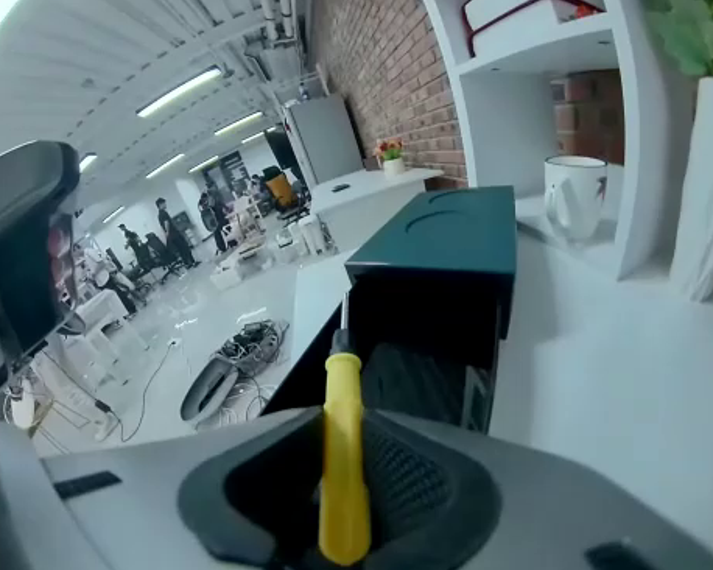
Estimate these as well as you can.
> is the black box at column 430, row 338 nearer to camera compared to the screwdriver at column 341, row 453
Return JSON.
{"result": false}
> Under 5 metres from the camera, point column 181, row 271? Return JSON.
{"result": true}
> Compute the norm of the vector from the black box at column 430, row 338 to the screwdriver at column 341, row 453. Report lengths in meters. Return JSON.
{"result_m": 0.141}
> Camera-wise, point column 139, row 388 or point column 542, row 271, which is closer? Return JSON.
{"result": "point column 542, row 271"}
